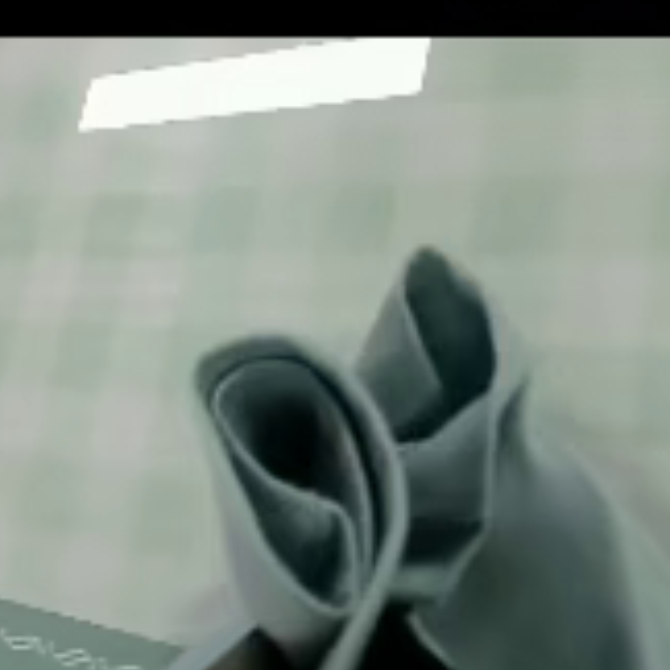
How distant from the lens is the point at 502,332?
0.395 m

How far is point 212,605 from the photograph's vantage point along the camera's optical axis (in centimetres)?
42.1

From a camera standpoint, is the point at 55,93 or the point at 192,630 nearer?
the point at 192,630

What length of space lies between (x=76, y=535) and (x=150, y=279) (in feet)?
0.461

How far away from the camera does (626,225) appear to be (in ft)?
1.294

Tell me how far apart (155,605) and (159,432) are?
8.6cm

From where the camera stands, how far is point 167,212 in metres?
0.520

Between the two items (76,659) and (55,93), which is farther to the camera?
(55,93)

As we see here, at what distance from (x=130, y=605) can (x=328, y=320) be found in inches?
6.56

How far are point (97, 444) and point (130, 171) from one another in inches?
6.26

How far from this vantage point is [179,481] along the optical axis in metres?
0.454

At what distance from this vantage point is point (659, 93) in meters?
0.410

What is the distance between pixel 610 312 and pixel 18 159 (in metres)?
0.386

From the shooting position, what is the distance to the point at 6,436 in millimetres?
524

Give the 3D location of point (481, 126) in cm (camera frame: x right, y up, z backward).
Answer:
(6.7, 9.5, -44.7)

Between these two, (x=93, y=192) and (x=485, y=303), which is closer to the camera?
(x=485, y=303)

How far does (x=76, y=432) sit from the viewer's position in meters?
0.499

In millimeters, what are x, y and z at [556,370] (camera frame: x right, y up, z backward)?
(89, -14, -383)

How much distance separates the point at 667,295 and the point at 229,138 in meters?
0.249

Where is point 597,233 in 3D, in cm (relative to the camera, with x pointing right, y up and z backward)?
(10.8, 4.1, -39.9)

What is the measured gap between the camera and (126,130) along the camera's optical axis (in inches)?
21.94
